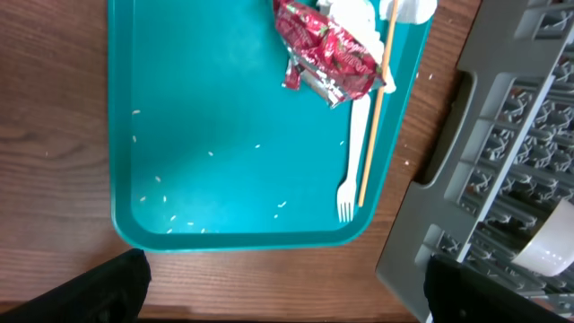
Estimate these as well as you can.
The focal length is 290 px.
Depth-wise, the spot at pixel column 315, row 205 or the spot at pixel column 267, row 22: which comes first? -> the spot at pixel column 267, row 22
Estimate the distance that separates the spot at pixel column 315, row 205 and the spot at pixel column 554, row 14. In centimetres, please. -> 30.7 cm
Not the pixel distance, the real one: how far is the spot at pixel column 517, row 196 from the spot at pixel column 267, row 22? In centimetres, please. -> 43.9 cm
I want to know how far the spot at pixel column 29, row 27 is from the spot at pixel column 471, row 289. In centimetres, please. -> 32.2 cm
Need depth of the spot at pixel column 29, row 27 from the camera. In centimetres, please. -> 22.5 cm
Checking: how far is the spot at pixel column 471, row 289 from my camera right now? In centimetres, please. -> 7.3 cm
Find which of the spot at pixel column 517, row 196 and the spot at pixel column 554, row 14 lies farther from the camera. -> the spot at pixel column 517, row 196
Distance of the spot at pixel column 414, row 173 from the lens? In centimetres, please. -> 40.3 cm
